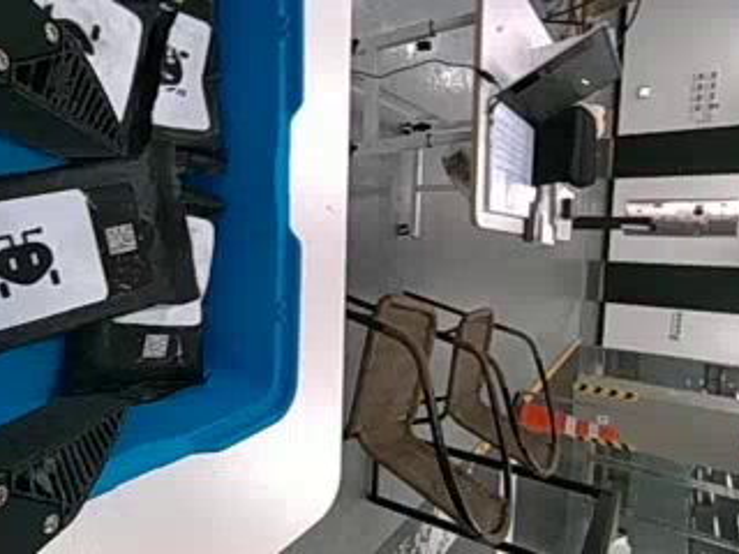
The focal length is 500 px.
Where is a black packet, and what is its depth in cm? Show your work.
Location: (31, 255)
Endpoints: (22, 176), (48, 335)
Apparent size = √((48 − 22)² + (335 − 176)²) = 161 px
Physical size ≈ 7.5 cm
Depth = focal length × physical size / apparent size = 500 × 7.5 / 161 = 23.3 cm
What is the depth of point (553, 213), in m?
1.583
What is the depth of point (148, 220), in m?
0.275
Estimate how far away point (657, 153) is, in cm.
847.7
